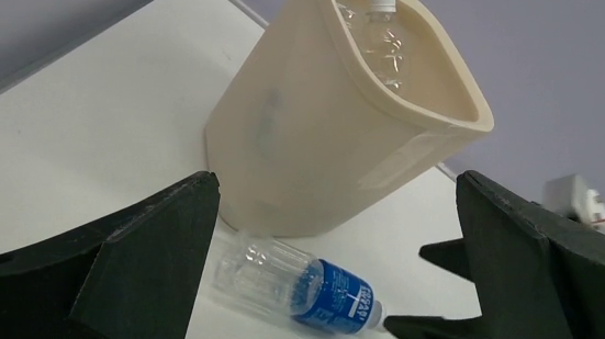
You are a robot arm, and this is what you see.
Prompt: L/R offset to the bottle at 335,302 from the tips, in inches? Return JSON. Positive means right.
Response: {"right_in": -0.5}

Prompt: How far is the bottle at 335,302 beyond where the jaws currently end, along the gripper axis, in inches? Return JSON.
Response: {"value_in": 2.4}

